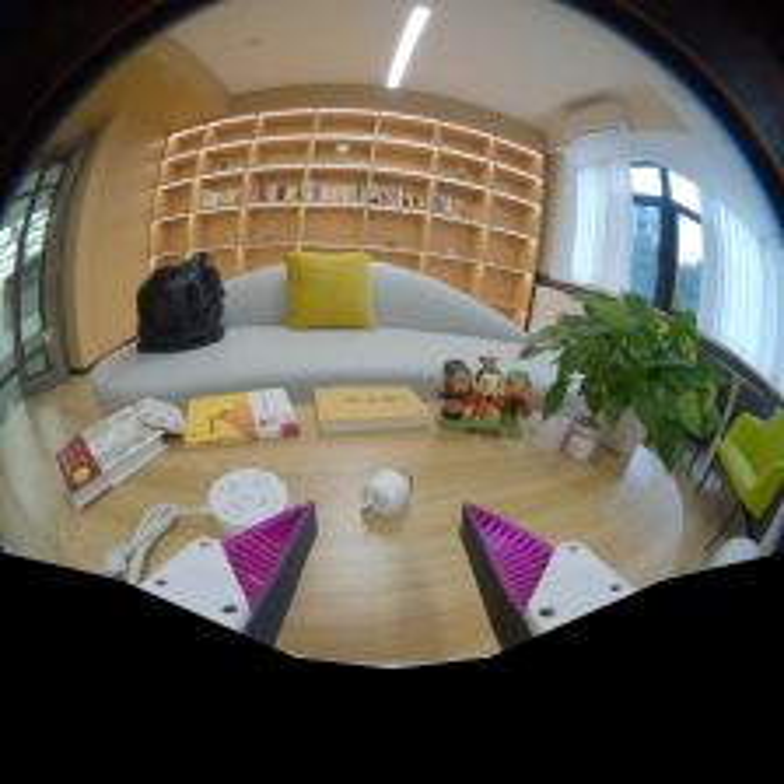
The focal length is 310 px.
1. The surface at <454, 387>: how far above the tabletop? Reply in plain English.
The surface at <454, 387> is 77 mm above the tabletop.
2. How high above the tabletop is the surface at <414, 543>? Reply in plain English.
The surface at <414, 543> is 0 mm above the tabletop.
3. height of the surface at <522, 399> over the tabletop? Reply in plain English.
Relative to the tabletop, the height of the surface at <522, 399> is 70 mm.
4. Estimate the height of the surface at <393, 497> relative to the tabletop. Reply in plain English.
Measured up from the tabletop, the surface at <393, 497> is at 37 mm.
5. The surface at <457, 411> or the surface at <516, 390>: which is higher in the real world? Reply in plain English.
Of the surface at <457, 411> and the surface at <516, 390>, the surface at <516, 390> is higher.
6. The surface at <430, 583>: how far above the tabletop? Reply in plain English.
Measured up from the tabletop, the surface at <430, 583> is at 0 mm.
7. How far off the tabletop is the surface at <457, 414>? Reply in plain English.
The surface at <457, 414> is 18 mm above the tabletop.
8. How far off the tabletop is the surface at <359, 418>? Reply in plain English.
Measured up from the tabletop, the surface at <359, 418> is at 21 mm.
